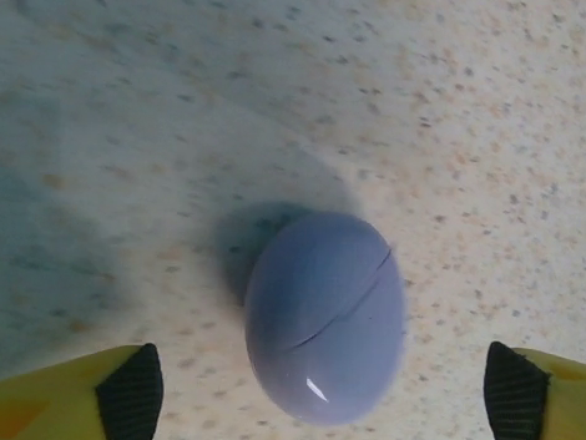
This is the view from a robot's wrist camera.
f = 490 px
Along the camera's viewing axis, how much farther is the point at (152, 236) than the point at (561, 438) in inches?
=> About 1.7 inches.
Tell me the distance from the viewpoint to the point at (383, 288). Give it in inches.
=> The depth is 4.7 inches.
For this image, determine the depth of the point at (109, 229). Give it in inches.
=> Looks like 4.2 inches.
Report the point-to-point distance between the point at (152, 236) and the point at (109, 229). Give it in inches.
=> Looks like 0.4 inches.
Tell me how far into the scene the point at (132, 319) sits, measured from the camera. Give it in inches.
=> Roughly 4.4 inches.
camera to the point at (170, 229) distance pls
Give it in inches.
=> About 4.4 inches.
